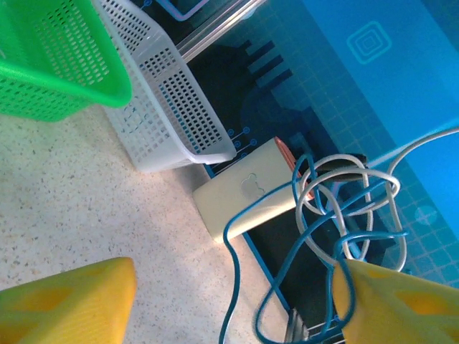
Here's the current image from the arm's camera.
For the green basket at column 61, row 64 to come late in a sideways sweep across the picture, which side should the sweep start on, right or left?
Answer:
right
Would rotating the camera to the right push the green basket at column 61, row 64 further from the centre of view?
Answer:
yes
